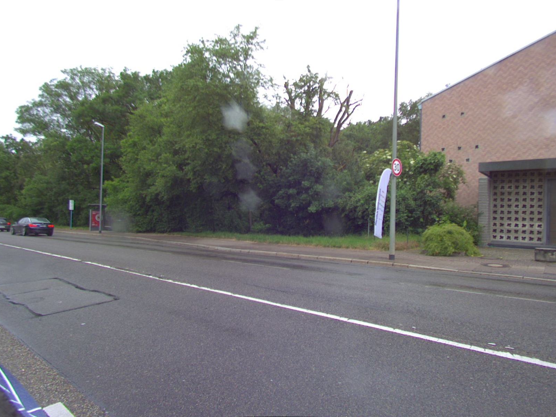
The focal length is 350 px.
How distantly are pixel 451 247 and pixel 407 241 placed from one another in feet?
10.7

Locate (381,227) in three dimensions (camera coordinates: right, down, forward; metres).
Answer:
(4.67, 0.83, 15.67)

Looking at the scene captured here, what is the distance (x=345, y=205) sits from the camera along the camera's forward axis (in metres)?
19.3

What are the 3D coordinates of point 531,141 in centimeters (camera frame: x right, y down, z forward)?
(1421, -364, 1927)

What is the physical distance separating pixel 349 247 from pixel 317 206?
14.0ft

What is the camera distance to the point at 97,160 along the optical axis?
40184mm

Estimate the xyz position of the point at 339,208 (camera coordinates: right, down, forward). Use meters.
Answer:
(3.54, 0.00, 19.96)

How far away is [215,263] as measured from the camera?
36.9ft

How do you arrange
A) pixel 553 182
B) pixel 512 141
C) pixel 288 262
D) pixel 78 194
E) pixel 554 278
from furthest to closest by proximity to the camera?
pixel 78 194 → pixel 512 141 → pixel 553 182 → pixel 288 262 → pixel 554 278

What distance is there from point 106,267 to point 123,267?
1.43 ft

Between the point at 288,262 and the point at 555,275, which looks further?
the point at 288,262

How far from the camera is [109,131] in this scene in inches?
1728

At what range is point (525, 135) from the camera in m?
19.5

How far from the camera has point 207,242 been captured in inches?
851

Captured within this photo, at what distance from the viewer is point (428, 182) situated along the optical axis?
17.2m

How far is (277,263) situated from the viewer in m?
11.5

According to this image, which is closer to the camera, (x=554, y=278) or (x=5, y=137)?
(x=554, y=278)

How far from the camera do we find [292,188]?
20.6 metres

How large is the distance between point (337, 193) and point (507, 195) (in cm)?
842

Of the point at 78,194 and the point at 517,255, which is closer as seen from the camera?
the point at 517,255

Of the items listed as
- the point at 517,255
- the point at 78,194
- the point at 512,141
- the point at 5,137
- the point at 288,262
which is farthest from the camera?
the point at 5,137

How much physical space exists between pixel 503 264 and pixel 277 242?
34.8 feet

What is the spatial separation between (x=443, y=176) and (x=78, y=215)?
4357cm
